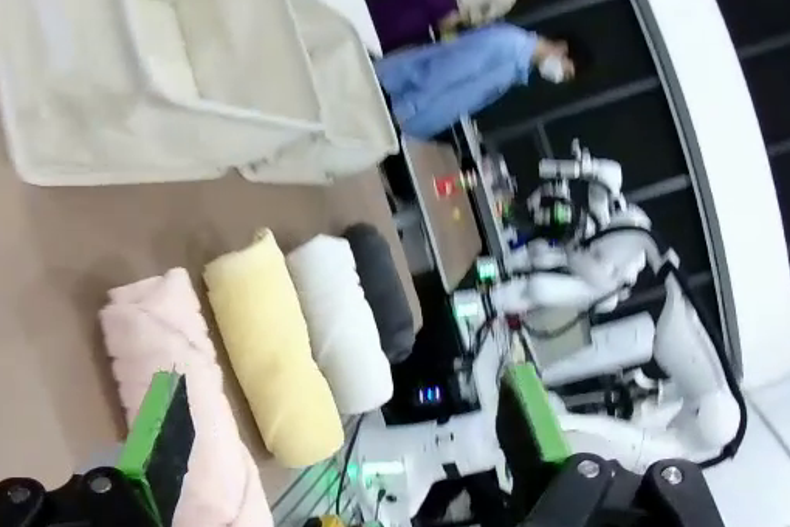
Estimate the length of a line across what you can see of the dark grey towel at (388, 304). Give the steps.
Actual size ≈ 20.6 cm
Endpoints: (361, 224), (406, 356)
Apparent size = √((406 − 361)² + (356 − 224)²) = 139 px
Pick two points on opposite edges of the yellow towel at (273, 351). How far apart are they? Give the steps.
Actual size ≈ 7.5 cm
Endpoints: (232, 366), (308, 339)
Apparent size = √((308 − 232)² + (366 − 339)²) = 81 px
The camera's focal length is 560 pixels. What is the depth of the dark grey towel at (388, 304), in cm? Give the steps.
Distance from the camera = focal length × actual size / apparent size = 560 × 20.6 / 139 = 83.0 cm
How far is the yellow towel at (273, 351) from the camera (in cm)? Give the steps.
Distance from the camera = focal length × actual size / apparent size = 560 × 7.5 / 81 = 51.9 cm
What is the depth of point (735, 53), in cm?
353.0
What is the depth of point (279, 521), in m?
0.734
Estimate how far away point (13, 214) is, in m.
0.338
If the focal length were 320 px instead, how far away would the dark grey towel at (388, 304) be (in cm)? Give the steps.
Distance from the camera = focal length × actual size / apparent size = 320 × 20.6 / 139 = 47.4 cm
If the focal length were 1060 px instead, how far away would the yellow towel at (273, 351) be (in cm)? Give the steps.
Distance from the camera = focal length × actual size / apparent size = 1060 × 7.5 / 81 = 98.1 cm
